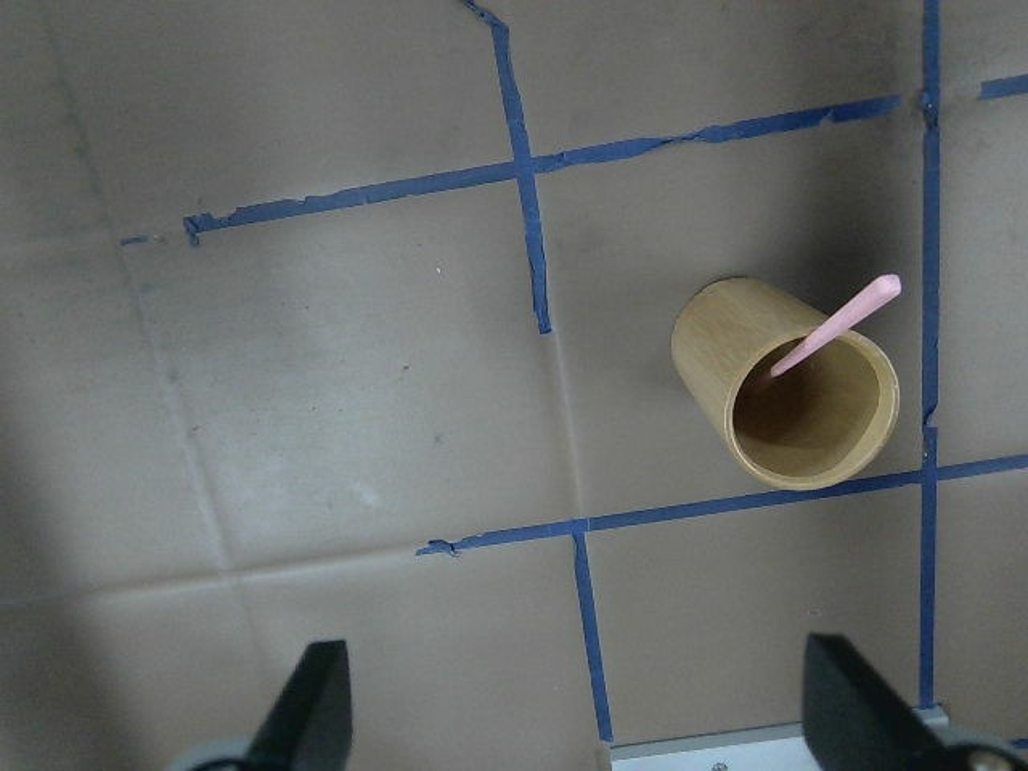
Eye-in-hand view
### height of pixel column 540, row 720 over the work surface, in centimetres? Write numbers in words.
Zero centimetres.

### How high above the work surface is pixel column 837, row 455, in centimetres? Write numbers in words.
Twelve centimetres.

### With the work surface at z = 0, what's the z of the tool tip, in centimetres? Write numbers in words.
Thirty-two centimetres.

